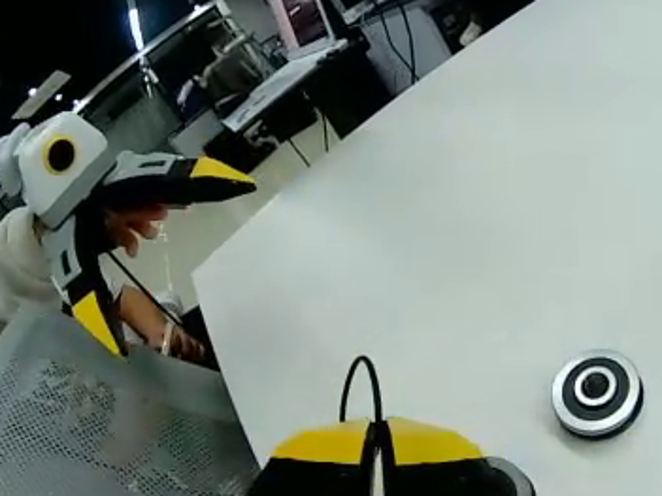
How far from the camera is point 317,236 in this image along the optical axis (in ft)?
1.369

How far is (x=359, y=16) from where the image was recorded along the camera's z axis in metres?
2.361

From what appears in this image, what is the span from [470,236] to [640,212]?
0.414 ft

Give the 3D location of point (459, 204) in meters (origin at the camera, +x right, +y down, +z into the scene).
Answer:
(0.107, -0.036, 0.319)

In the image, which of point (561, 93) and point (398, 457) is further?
point (561, 93)

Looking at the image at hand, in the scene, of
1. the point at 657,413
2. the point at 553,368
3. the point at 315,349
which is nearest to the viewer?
the point at 657,413

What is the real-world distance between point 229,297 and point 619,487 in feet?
1.315

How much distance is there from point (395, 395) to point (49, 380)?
9.34 inches

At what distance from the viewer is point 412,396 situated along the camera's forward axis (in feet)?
0.704

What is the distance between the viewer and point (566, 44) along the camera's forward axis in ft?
1.416

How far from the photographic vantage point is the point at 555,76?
38.5 cm

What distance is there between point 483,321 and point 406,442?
15.2cm

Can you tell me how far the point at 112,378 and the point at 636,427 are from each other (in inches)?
13.00

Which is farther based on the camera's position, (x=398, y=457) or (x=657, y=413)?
(x=657, y=413)

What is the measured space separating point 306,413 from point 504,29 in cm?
72.5

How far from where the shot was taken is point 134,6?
3696 millimetres

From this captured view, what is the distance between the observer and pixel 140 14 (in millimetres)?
3984

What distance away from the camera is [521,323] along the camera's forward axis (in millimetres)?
205

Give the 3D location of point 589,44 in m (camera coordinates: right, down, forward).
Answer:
(0.339, -0.271, 0.398)

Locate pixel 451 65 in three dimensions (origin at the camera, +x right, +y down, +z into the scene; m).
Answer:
(0.201, -0.311, 0.605)

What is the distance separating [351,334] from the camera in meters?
0.282

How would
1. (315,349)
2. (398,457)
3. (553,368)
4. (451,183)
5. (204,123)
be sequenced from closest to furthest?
(398,457), (553,368), (315,349), (451,183), (204,123)

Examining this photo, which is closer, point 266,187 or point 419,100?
point 419,100
